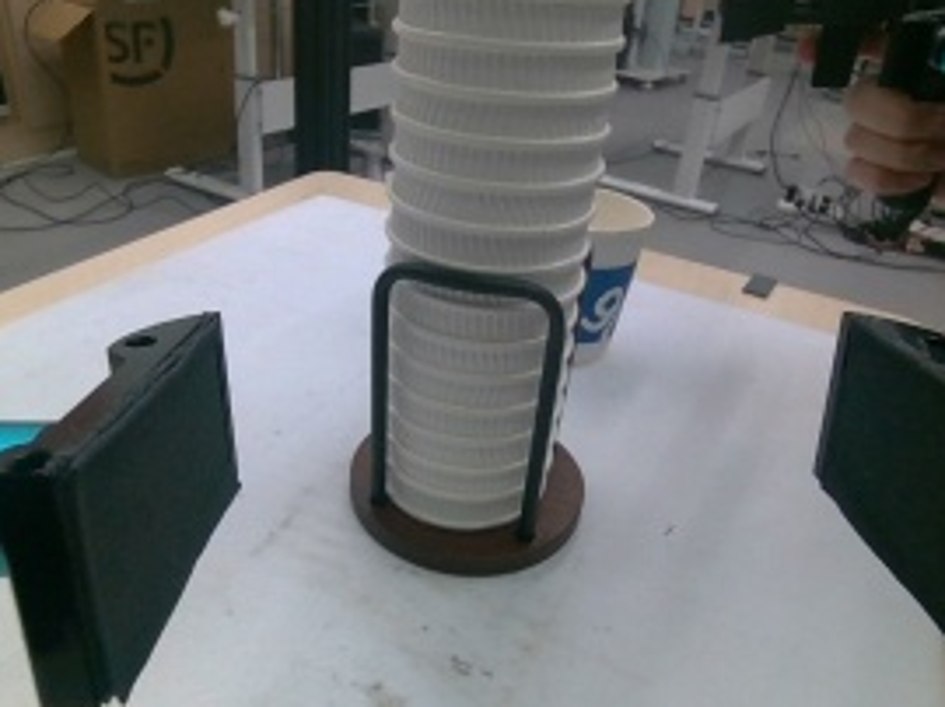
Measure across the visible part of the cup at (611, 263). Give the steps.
Actual size ~ 10.1 cm
Endpoints: (590, 361), (627, 197)
Size in pixels = sqrt((627 - 590)**2 + (361 - 197)**2) = 168 px
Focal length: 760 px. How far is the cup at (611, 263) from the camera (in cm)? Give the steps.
Depth = focal length * actual size / size in pixels = 760 * 10.1 / 168 = 45.7 cm
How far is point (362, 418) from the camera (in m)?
0.404
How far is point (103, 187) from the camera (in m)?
2.405
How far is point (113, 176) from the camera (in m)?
2.475
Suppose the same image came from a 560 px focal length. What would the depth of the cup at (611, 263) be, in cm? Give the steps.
Depth = focal length * actual size / size in pixels = 560 * 10.1 / 168 = 33.7 cm
